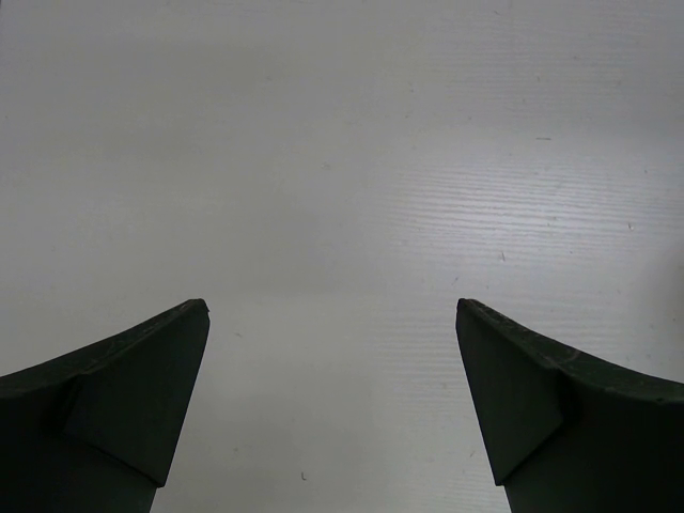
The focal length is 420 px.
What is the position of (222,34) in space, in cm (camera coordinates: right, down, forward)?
(-8.9, -16.5, 30.1)

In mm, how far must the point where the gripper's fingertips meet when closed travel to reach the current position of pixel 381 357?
132

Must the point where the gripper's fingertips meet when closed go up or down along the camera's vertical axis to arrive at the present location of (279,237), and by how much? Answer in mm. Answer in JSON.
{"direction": "up", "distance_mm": 33}

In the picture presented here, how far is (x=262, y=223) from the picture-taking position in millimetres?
283

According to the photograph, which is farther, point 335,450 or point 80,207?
point 80,207

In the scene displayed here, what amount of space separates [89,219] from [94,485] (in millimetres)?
249

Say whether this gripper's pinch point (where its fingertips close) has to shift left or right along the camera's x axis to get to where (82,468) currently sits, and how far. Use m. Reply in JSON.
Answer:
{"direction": "left", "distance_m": 0.045}

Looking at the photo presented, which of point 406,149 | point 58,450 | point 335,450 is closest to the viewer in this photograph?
point 58,450

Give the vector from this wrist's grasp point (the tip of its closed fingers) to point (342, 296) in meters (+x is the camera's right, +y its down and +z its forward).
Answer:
(0.004, 0.006, 0.126)

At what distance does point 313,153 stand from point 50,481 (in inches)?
9.67

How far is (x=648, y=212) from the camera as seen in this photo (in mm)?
278

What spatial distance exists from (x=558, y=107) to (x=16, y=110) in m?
0.39

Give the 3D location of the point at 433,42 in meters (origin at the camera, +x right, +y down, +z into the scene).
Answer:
(0.063, -0.157, 0.297)

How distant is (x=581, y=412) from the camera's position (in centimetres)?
7.2

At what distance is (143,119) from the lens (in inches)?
11.60

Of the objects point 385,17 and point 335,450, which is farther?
point 385,17

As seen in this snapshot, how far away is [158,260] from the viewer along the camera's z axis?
0.28m

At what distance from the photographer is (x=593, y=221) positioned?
0.28 m

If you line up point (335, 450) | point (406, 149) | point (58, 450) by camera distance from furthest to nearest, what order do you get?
1. point (406, 149)
2. point (335, 450)
3. point (58, 450)

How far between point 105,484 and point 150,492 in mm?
23

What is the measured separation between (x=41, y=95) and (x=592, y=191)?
1.293 feet

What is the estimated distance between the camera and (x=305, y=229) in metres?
0.28

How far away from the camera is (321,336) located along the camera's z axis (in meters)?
0.27

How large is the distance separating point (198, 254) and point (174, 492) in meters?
0.15

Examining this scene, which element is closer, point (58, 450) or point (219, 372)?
point (58, 450)

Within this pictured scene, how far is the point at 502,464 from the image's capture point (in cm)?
10.8

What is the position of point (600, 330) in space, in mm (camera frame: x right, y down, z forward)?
(166, 44, 269)
